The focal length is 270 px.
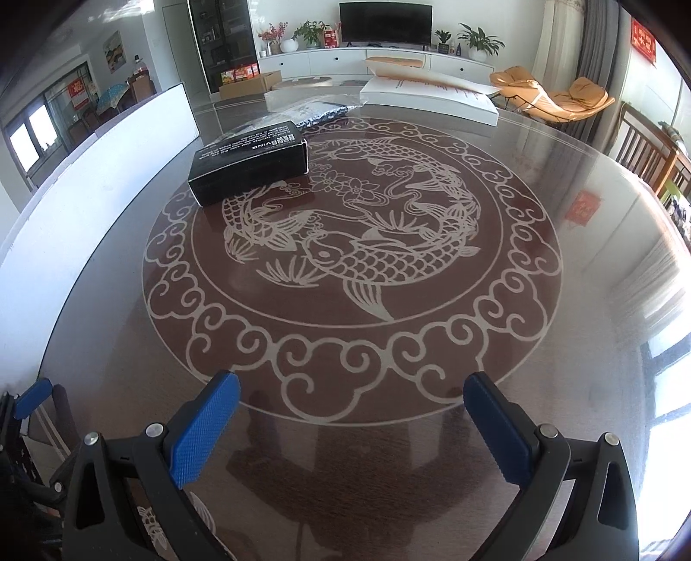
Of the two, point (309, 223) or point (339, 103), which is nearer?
point (309, 223)

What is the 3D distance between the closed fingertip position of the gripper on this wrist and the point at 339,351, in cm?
1.1

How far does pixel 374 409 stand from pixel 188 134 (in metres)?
0.425

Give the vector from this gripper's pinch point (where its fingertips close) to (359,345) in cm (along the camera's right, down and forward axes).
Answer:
(0.4, -1.2, 0.3)

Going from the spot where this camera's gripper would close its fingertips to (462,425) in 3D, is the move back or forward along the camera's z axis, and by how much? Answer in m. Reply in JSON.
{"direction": "back", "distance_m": 0.022}

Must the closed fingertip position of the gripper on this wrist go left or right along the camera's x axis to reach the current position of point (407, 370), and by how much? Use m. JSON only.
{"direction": "right", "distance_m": 0.027}

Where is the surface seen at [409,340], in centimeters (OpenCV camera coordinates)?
(3.0, 2.2, 13.2)

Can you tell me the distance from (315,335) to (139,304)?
14.0 centimetres

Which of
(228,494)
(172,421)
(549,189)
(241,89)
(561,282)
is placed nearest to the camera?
(172,421)

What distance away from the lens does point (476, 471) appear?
94 millimetres

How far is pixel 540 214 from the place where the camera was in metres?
0.181

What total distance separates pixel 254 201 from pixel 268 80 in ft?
9.122

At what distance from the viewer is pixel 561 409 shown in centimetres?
10.3

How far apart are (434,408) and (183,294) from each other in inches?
6.52

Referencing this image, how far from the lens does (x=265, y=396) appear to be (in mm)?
119

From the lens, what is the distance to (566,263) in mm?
153

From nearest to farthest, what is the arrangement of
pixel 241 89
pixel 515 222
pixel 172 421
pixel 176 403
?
pixel 172 421, pixel 176 403, pixel 515 222, pixel 241 89

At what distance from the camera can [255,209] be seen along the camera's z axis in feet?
0.630

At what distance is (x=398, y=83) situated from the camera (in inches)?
12.43

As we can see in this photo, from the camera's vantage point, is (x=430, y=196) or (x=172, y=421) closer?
(x=172, y=421)

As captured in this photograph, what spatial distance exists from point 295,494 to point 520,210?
0.823 feet

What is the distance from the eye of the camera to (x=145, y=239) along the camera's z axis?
0.189m

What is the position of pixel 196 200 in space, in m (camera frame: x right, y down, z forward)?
(-0.131, -0.083, 0.191)

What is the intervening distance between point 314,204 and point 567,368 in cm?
20.6

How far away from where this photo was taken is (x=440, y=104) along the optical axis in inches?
11.23

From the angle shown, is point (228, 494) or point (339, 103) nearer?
point (228, 494)

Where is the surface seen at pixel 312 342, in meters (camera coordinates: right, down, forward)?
(-0.019, 0.024, 0.134)
